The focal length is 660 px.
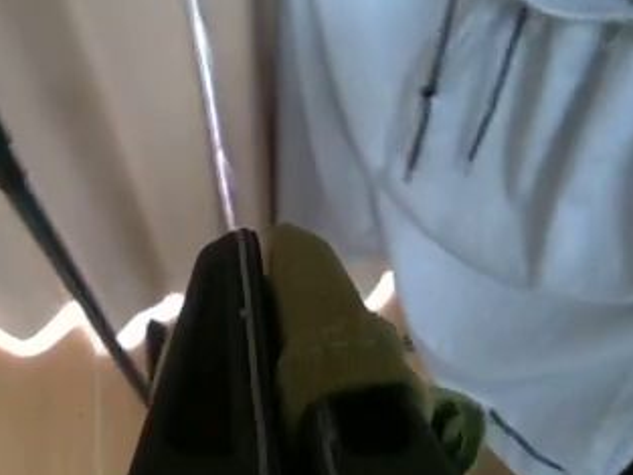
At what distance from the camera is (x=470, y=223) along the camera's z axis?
1.780 feet

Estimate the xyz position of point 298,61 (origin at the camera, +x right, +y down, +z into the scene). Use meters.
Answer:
(-0.018, -0.148, 0.566)

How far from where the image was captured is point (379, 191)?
1.999 feet

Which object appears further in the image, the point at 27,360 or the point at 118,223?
the point at 27,360

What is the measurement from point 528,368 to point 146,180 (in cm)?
45.5

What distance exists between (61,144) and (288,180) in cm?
24.9

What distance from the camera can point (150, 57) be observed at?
579 mm

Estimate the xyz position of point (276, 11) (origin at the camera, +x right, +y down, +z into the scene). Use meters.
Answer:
(-0.035, -0.185, 0.547)

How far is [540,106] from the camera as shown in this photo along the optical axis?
42.4 centimetres

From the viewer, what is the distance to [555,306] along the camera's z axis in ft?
1.840

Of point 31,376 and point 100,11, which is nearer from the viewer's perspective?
point 100,11

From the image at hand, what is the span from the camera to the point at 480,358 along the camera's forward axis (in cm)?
70.3

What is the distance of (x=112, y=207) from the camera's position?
79.2 centimetres

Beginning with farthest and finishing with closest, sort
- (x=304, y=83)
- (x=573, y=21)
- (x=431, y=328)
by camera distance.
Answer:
(x=431, y=328) → (x=304, y=83) → (x=573, y=21)

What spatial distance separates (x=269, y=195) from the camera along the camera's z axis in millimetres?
773

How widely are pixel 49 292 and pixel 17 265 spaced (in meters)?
0.114

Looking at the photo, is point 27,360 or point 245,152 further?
point 27,360

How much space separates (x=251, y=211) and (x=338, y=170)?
0.588 ft

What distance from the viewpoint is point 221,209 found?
79.4 cm

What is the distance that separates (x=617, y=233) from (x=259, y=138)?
36.1 cm

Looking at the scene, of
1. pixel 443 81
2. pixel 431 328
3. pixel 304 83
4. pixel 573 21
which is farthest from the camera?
pixel 431 328

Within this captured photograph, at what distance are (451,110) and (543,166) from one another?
0.076 m

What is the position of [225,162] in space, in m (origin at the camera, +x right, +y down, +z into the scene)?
(-0.100, -0.081, 0.705)
